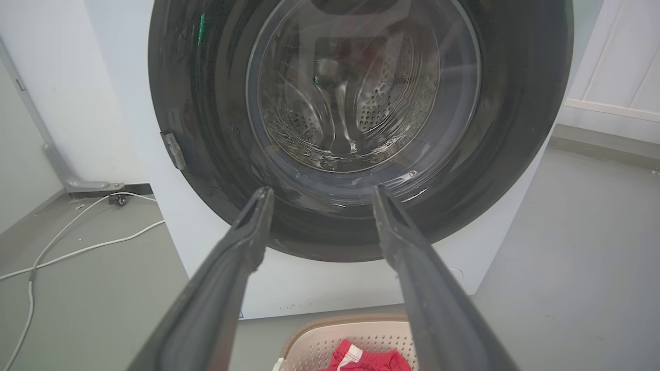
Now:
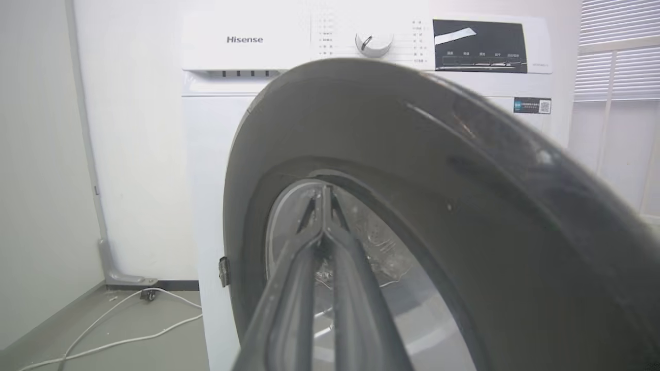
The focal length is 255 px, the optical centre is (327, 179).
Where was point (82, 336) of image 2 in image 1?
[51, 244]
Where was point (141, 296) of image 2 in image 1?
[109, 201]
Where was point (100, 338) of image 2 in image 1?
[72, 245]
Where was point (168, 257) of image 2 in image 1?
[130, 160]
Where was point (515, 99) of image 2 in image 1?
out of view
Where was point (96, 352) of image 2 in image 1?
[69, 258]
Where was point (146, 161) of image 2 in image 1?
[71, 40]
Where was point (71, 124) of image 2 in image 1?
out of view
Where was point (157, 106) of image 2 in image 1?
out of view
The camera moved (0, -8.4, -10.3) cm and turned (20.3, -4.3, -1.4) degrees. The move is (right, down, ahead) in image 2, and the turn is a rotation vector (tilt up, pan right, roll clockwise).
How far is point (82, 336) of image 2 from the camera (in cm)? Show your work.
Same point in image 1: (51, 244)
Lens distortion: too large to triangulate
Estimated depth ≈ 83.6 cm
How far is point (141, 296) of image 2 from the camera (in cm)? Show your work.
Same point in image 1: (109, 201)
Lens distortion: small
Corrected for the turn = (109, 201) rotated by (-20.3, 4.3, 1.4) degrees = (121, 289)
Shift in x = 121 - 141 = -20 px
Pixels from centre = 121 - 327 = -206 px
Depth = (focal length * move right - pixels from centre * move ahead) / shift = (255 * 0 - (-206) * (-10.3)) / (-20) = (0 - 2121.8) / (-20) = -2121.8 / (-20) = 106.1 cm
